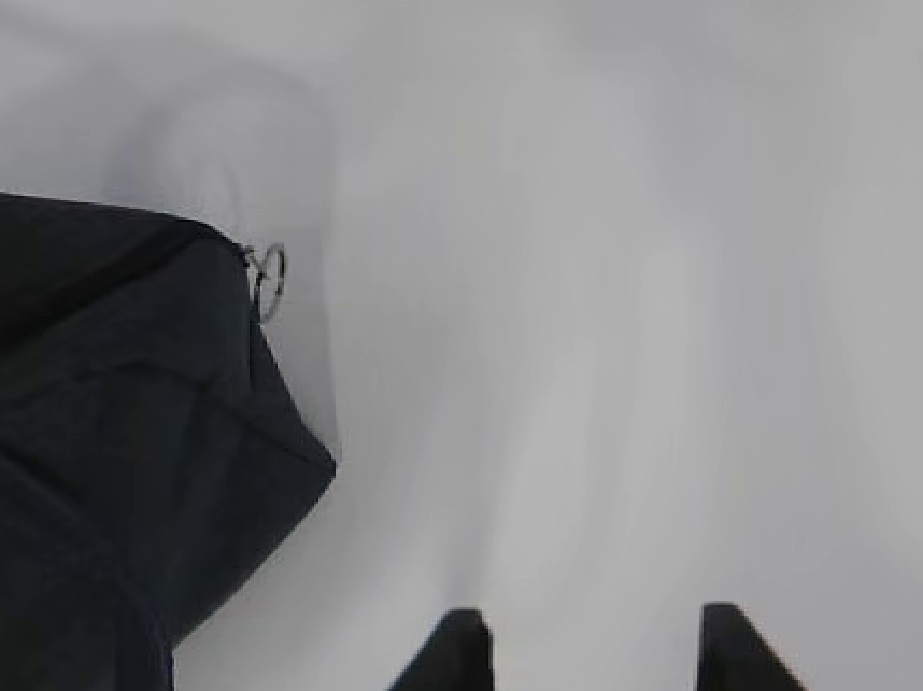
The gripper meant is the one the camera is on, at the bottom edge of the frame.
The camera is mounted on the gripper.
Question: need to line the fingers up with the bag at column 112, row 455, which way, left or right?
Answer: Should be left.

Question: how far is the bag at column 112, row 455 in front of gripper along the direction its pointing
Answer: 174 mm ahead.

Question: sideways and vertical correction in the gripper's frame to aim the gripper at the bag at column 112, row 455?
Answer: It's 129 mm left and 49 mm down.

